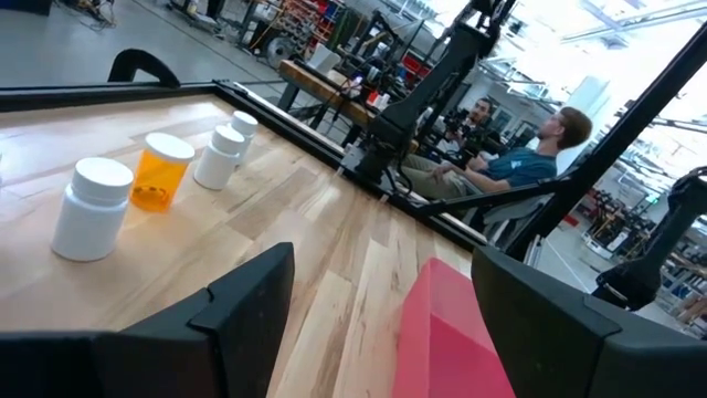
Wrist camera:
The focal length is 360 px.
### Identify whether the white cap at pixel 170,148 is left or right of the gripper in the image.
left

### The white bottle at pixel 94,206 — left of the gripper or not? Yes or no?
yes

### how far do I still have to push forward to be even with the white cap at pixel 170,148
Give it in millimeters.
236

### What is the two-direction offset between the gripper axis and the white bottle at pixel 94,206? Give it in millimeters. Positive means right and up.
(-192, -32)

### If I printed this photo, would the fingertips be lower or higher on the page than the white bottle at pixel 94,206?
lower

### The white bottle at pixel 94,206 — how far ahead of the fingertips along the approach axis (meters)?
0.133

